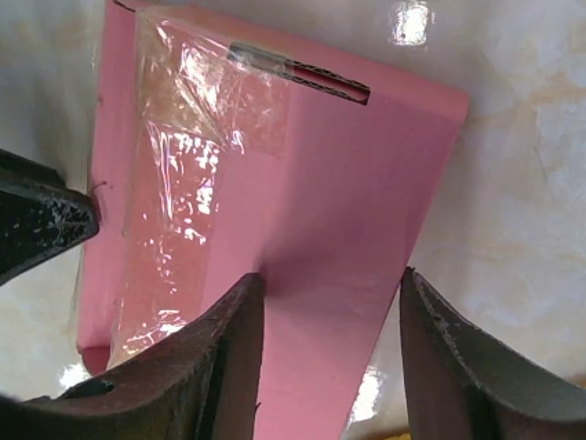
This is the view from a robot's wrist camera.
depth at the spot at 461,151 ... 146 millimeters
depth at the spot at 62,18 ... 171 millimeters
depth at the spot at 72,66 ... 176 millimeters
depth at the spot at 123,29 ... 152 millimeters
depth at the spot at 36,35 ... 176 millimeters
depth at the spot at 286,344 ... 158 millimeters
